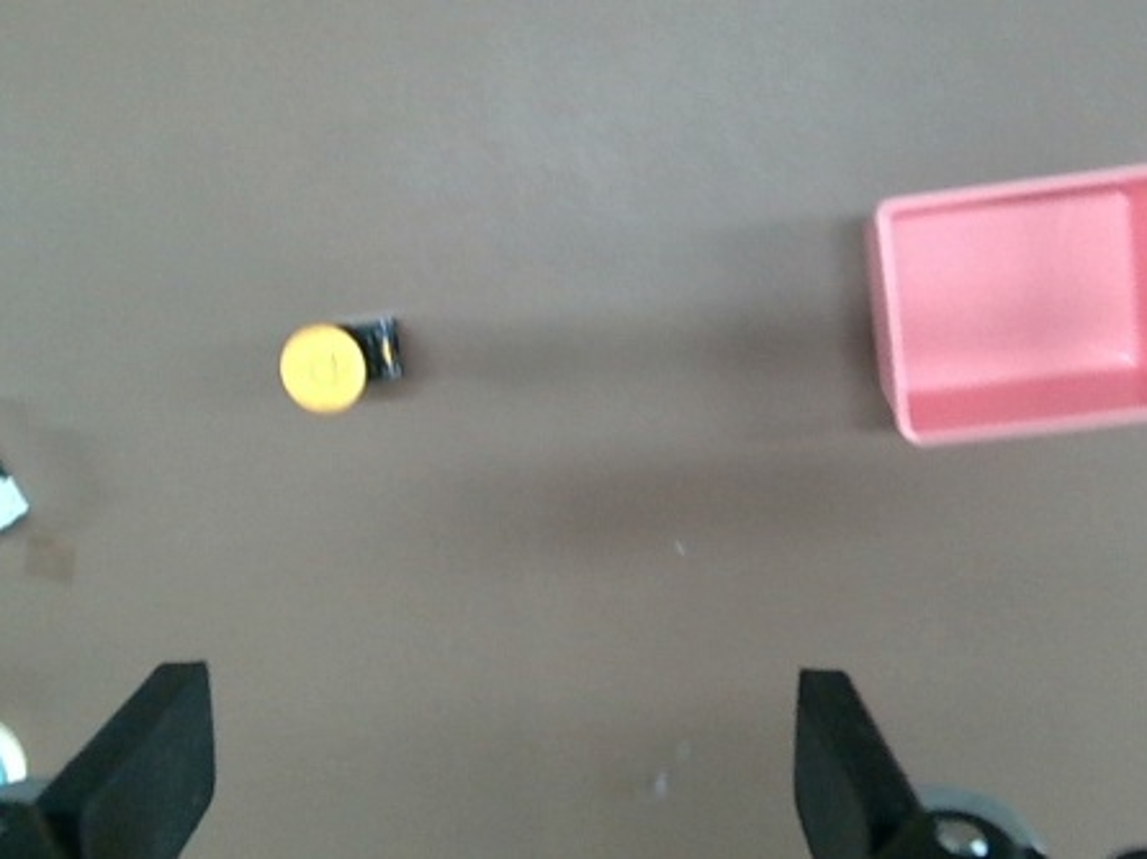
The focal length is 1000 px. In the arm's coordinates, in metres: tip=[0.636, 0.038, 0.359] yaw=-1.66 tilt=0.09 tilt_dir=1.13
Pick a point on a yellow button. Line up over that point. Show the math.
Yellow button: at (325, 369)
Where the gripper would land: (614, 389)
Error right in the picture ≈ -0.128 m
Error up in the picture ≈ 0.020 m
Picture right, in the arm's axes = (cos(yaw), sin(yaw)) = (cos(-1.66), sin(-1.66)) = (-0.089, -0.996)
Picture up, in the arm's axes = (-sin(yaw), cos(yaw)) = (0.996, -0.089)
Move = error right × picture right + error up × picture up = -0.128 × (-0.089, -0.996) + 0.020 × (0.996, -0.089) = (0.031, 0.126) m
Goal = tip + move = (0.636, 0.038) + (0.031, 0.126) = (0.667, 0.164) m
Distance to move = √(0.031² + 0.126²) = 0.130 m
Lined up to begin with (within 0.02 m)? 0.130 ≥ 0.02, so no
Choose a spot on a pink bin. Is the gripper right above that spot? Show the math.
Pink bin: at (1045, 304)
Where the gripper would land: (614, 389)
Error right in the picture ≈ 0.218 m
Error up in the picture ≈ 0.044 m
Picture right, in the arm's axes = (cos(yaw), sin(yaw)) = (cos(-1.66), sin(-1.66)) = (-0.089, -0.996)
Picture up, in the arm's axes = (-sin(yaw), cos(yaw)) = (0.996, -0.089)
Move = error right × picture right + error up × picture up = 0.218 × (-0.089, -0.996) + 0.044 × (0.996, -0.089) = (0.024, -0.221) m
Goal = tip + move = (0.636, 0.038) + (0.024, -0.221) = (0.660, -0.183) m
Distance to move = √(0.024² + (-0.221)²) = 0.222 m
Lined up (within 0.02 m)? 0.222 ≥ 0.02, so no
